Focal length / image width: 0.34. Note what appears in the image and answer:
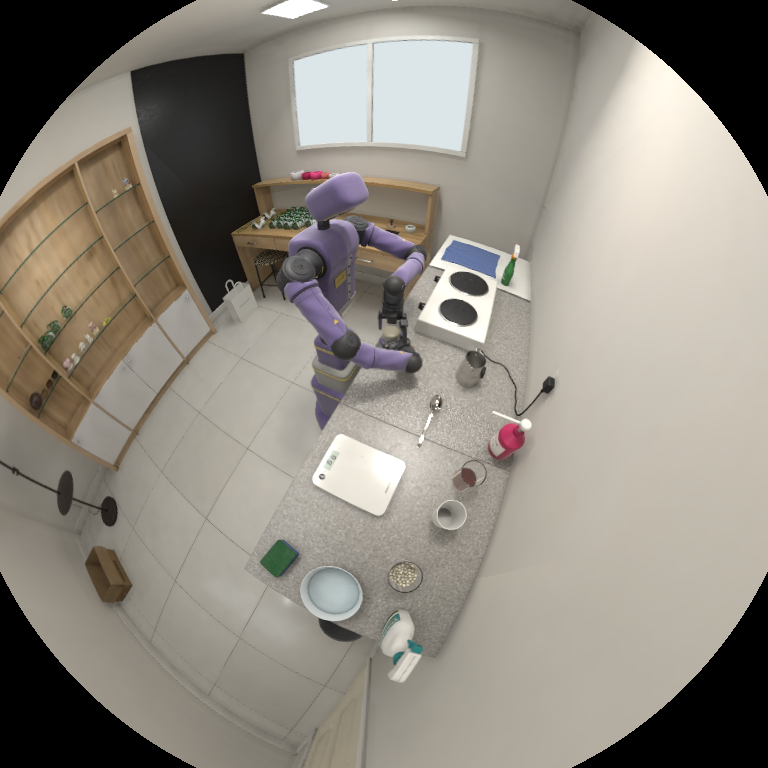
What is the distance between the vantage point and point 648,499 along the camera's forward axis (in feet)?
0.549

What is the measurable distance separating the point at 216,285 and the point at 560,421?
2878mm

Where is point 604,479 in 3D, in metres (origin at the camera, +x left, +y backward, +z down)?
(-0.338, -0.273, 0.147)

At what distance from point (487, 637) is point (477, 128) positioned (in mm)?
2343

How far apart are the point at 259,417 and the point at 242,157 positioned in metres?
2.490

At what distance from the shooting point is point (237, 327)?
2.212 meters

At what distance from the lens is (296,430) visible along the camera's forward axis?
1.670m

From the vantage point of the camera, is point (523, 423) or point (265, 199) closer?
point (523, 423)

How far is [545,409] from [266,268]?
9.798 ft

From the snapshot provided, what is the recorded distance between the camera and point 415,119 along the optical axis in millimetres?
1104

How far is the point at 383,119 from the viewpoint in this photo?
3.819 ft

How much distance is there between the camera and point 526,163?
1077 millimetres

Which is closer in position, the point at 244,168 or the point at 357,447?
the point at 357,447

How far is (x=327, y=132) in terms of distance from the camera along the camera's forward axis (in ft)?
4.427

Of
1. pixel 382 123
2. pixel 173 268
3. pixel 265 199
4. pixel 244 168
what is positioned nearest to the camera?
pixel 382 123

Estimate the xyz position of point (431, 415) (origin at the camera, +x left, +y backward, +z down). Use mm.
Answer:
(-145, -774, 96)

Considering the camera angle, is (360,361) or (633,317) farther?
(360,361)

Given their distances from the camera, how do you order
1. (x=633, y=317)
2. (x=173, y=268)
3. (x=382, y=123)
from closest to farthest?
1. (x=633, y=317)
2. (x=382, y=123)
3. (x=173, y=268)

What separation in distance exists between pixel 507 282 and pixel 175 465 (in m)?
2.543

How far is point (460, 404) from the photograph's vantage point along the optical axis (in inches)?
32.08

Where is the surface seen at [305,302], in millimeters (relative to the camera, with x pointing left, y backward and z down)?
(199, -611, -207)

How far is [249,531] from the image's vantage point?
50.22 inches

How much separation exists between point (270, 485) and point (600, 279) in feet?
6.095
